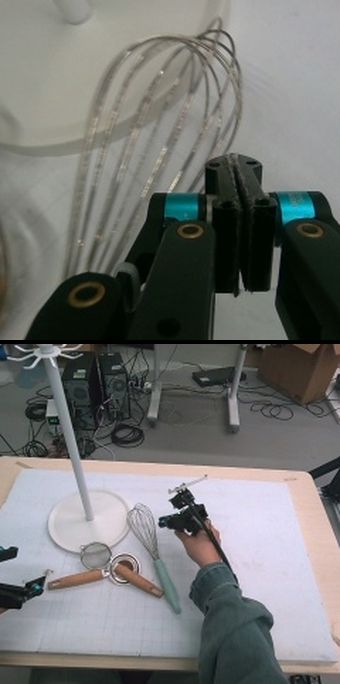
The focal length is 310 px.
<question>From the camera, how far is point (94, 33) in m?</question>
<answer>Looks like 0.208 m.</answer>
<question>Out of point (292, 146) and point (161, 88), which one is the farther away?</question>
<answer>Point (161, 88) lies farther out.</answer>
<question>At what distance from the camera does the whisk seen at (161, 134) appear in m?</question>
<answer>Looks like 0.173 m.</answer>
